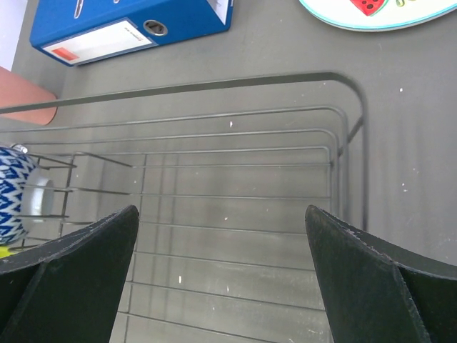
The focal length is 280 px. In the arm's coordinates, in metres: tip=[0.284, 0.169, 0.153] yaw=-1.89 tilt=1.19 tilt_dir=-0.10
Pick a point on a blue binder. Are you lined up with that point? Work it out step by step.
Blue binder: at (76, 32)
Going straight down, the gripper lands at: (293, 228)
Error right in the picture ~ -0.261 m
Error up in the picture ~ 0.267 m
Picture right, in the arm's axes = (cos(yaw), sin(yaw)) = (cos(-1.89), sin(-1.89)) = (-0.314, -0.949)
Picture up, in the arm's axes = (-sin(yaw), cos(yaw)) = (0.949, -0.314)
Move = error right * picture right + error up * picture up = -0.261 * (-0.314, -0.949) + 0.267 * (0.949, -0.314) = (0.335, 0.164) m
New position = tip + move = (0.284, 0.169) + (0.335, 0.164) = (0.619, 0.333) m
Distance to move = sqrt(0.335**2 + 0.164**2) = 0.373 m
Lined up (within 0.02 m)? 0.373 >= 0.02, so no
